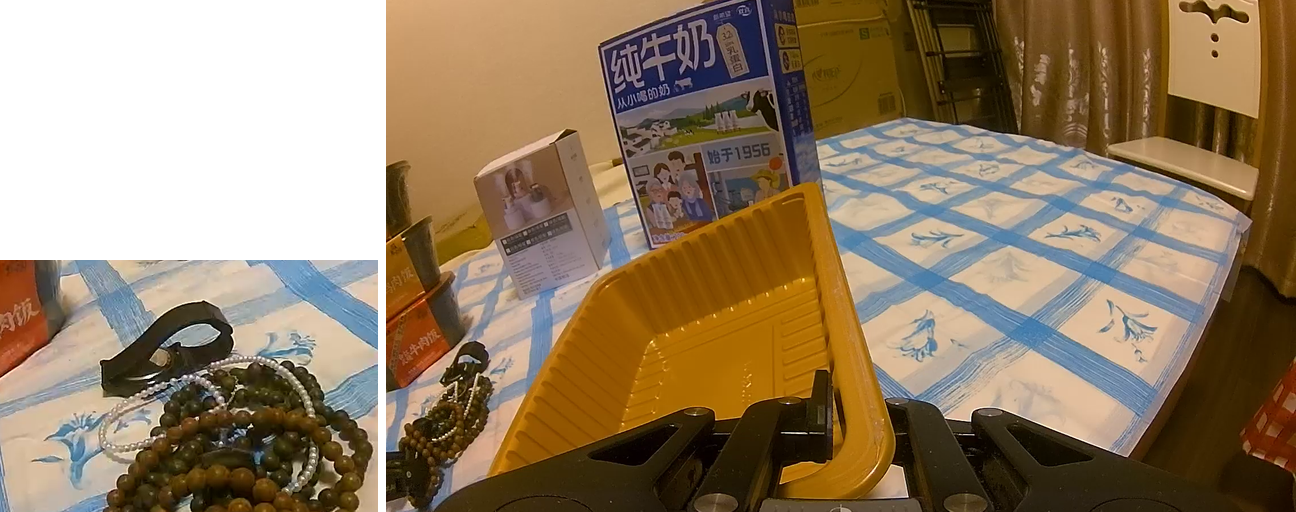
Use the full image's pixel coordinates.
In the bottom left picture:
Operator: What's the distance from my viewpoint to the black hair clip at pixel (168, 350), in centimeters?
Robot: 28.8
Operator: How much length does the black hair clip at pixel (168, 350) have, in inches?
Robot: 3.0
